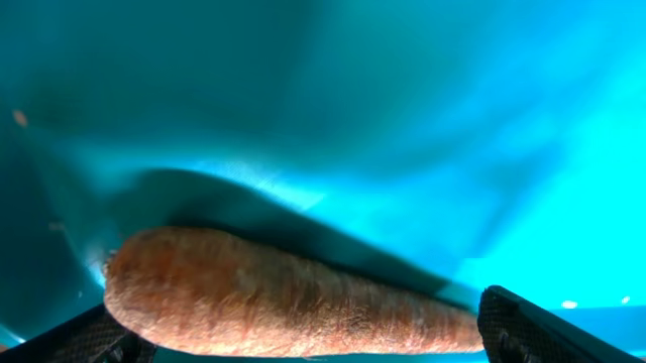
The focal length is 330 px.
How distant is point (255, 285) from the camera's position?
0.232 feet

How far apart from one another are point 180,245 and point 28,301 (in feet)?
0.128

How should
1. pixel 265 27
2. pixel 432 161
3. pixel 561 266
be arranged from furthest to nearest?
1. pixel 561 266
2. pixel 432 161
3. pixel 265 27

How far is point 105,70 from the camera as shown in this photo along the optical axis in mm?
57

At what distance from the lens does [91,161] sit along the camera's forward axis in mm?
67

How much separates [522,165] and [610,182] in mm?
32

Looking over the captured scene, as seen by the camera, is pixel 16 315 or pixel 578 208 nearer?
pixel 16 315

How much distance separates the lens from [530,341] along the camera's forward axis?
0.073 meters

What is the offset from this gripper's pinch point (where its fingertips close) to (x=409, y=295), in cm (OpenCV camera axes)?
(2.7, 0.1, 0.6)

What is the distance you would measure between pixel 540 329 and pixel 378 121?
5.7 centimetres

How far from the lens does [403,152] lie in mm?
79

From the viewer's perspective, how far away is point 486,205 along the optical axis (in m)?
0.092

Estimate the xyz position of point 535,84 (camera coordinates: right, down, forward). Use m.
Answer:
(0.047, -0.022, 0.073)

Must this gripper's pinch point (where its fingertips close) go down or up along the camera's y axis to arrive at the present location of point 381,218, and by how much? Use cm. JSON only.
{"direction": "up", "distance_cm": 2.4}

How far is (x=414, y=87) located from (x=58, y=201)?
81mm

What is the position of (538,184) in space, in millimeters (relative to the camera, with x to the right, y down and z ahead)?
(60, 0, 91)

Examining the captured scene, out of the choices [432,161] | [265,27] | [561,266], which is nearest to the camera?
[265,27]

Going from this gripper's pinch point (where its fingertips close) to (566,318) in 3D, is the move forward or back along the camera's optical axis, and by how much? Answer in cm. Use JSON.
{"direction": "forward", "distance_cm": 3.5}

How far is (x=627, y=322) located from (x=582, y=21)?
134mm

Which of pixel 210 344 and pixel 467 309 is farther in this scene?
pixel 467 309

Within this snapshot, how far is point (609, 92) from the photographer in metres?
0.076

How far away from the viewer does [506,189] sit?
0.090m

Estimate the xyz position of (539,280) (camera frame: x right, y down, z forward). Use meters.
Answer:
(0.078, 0.036, 0.118)

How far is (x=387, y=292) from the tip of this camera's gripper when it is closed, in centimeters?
1.9

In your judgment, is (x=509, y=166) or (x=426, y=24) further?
(x=509, y=166)

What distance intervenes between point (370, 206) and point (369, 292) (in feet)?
0.082

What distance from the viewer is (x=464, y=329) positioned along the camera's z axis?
0.109m
